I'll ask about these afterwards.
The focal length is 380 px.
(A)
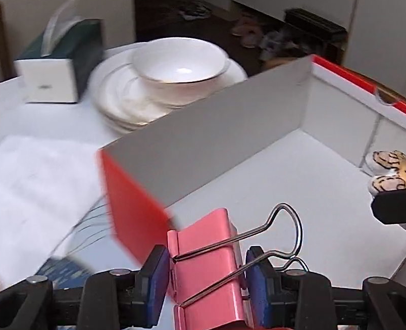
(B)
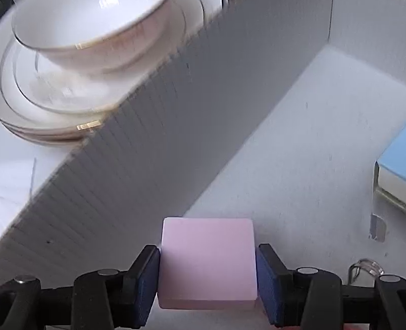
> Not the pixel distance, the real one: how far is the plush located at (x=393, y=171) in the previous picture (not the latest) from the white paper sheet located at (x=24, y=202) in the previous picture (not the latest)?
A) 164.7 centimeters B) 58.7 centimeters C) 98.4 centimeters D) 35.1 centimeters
D
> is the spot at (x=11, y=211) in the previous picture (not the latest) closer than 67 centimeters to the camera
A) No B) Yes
B
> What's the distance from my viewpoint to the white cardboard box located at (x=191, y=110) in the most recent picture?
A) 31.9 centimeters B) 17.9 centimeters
B
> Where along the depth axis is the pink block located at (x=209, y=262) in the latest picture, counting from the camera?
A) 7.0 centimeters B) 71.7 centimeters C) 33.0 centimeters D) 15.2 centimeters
D
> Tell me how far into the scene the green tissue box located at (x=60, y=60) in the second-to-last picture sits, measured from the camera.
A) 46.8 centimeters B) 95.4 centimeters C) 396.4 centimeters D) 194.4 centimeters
A
